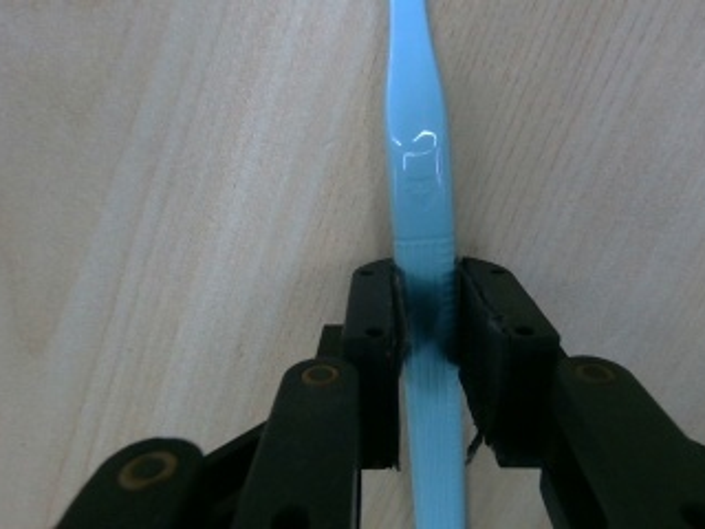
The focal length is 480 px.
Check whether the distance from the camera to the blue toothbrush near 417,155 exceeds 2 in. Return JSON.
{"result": true}
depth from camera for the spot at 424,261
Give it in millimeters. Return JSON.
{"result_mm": 87}
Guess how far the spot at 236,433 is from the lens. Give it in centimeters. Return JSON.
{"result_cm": 12.5}
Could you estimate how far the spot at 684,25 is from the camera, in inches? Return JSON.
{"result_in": 3.5}
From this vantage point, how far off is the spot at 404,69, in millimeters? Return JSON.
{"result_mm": 93}
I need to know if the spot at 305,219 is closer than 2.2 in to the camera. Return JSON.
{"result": false}
